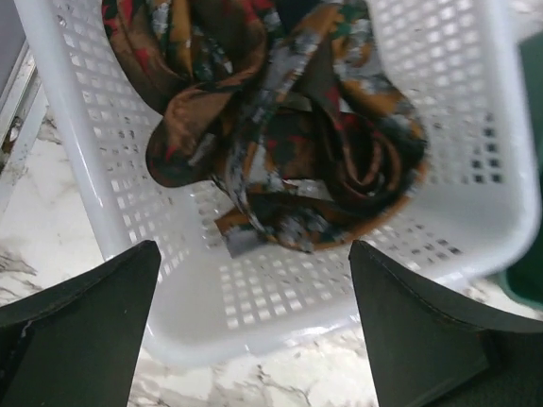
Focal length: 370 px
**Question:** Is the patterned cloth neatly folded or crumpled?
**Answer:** Crumpled and twisted

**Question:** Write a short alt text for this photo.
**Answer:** A brown cloth with a floral-looking pattern lies in a white perforated plastic basket, with dark gripper fingers in the foreground.

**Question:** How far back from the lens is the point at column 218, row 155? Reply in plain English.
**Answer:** The estimated depth of the point at column 218, row 155 from the camera is 26.4 centimetres.

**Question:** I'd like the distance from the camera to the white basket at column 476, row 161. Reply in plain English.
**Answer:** The z-distance from the camera to the white basket at column 476, row 161 is 26.3 centimetres.

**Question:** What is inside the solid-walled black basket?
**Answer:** The basket is actually white with small holes in it, and it holds a patterned cloth.

